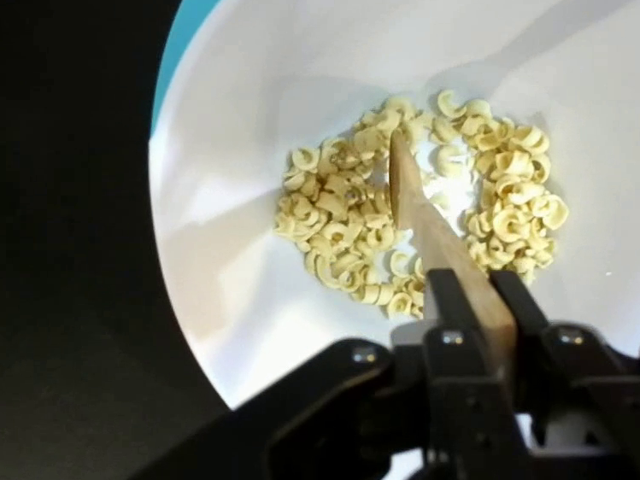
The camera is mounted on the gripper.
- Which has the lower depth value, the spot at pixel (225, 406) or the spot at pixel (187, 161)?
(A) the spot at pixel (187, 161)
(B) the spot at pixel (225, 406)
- A
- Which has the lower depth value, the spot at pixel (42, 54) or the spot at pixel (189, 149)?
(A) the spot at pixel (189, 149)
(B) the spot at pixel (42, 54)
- A
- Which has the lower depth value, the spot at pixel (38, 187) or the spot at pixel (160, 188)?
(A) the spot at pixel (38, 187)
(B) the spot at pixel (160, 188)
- B
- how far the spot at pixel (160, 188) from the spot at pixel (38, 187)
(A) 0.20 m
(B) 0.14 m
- A
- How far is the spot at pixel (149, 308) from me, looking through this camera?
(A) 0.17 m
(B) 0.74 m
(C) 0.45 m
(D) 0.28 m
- C
